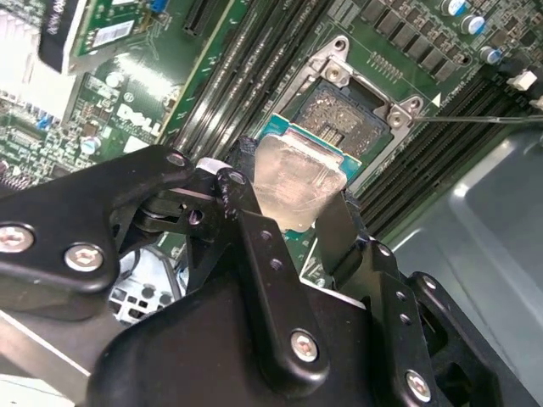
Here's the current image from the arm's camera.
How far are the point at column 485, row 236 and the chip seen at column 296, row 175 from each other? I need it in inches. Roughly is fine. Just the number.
5
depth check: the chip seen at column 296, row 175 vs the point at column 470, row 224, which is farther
point at column 470, row 224
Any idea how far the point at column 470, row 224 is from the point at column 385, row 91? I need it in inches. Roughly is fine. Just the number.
4
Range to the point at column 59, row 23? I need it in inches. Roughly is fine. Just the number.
4
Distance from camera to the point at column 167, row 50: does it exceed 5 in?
Yep
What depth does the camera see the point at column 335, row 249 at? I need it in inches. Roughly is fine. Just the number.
5
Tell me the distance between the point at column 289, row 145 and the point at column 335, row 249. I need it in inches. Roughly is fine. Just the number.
2
